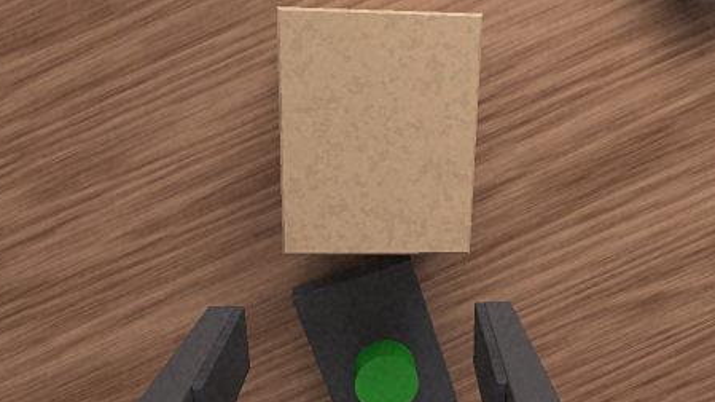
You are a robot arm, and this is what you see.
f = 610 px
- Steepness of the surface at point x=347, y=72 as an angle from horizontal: 0°
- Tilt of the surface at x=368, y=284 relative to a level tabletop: 1°
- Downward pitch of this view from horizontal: 75°
